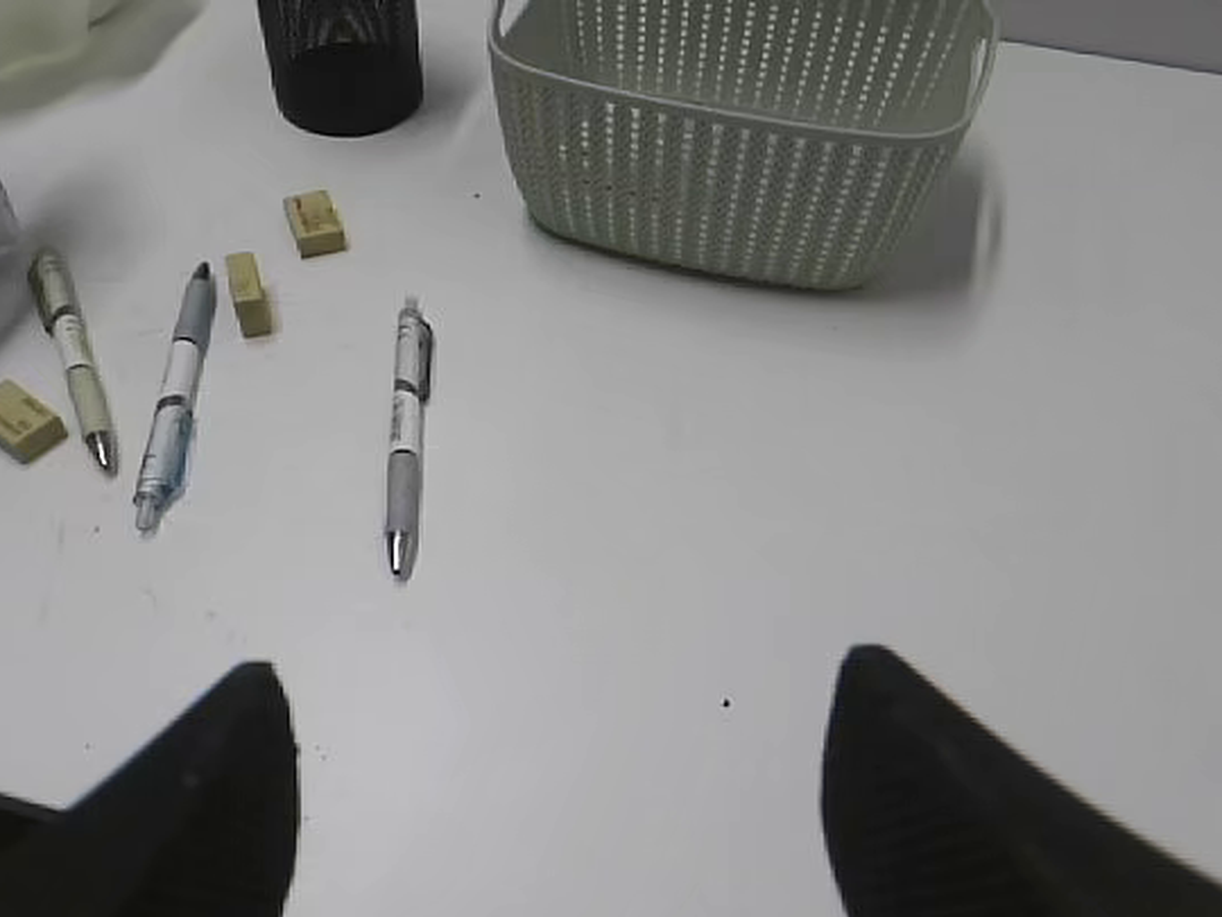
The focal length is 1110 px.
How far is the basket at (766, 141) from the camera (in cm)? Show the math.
Actual size: about 18.8 cm
Edges: (505, 144), (958, 144)
Size in the image = 958 - 505 = 453 px
Distance = focal length * actual size / size in the image = 1110 * 18.8 / 453 = 46.1 cm
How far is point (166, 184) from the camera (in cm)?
54.3
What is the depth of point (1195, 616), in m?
0.396
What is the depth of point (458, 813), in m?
0.346
